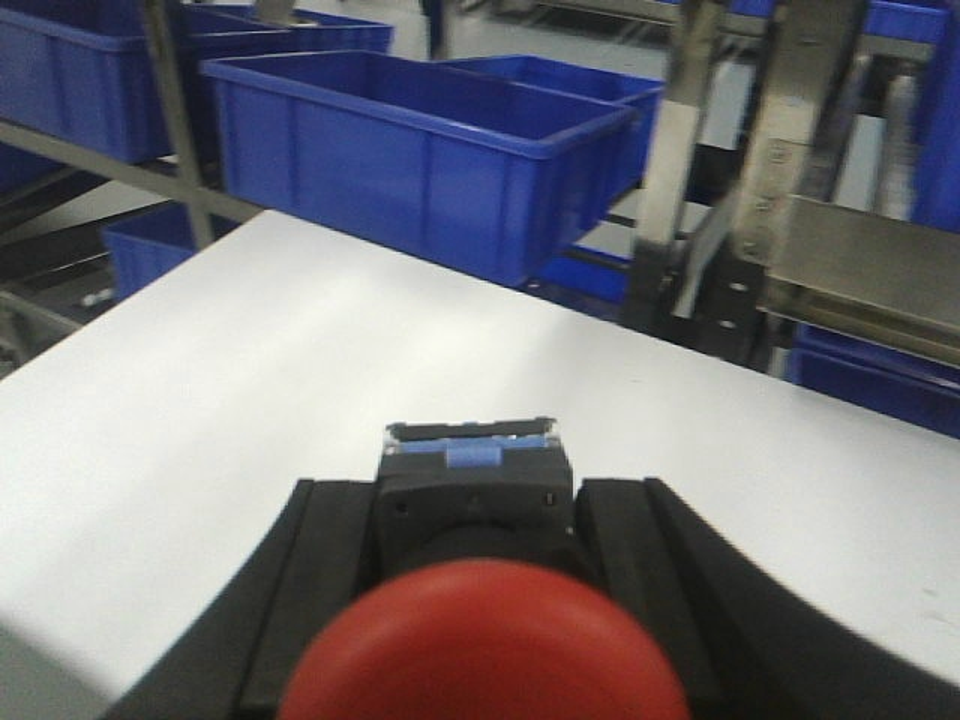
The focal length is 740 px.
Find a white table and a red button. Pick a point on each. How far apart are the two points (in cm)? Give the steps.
White table: pixel (227, 407), depth ≈ 61.7 cm
Red button: pixel (477, 660), depth ≈ 7.2 cm
Gap across the image ≈ 21.0 cm
Depth gap = 61.7 - 7.2 = 54.5 cm
Total distance = √(gap across the image² + depth gap²) = √(21.0² + 54.5²) = 58.4 cm
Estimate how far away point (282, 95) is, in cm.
88.2
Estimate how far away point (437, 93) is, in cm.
116.5
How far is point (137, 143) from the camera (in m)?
1.06
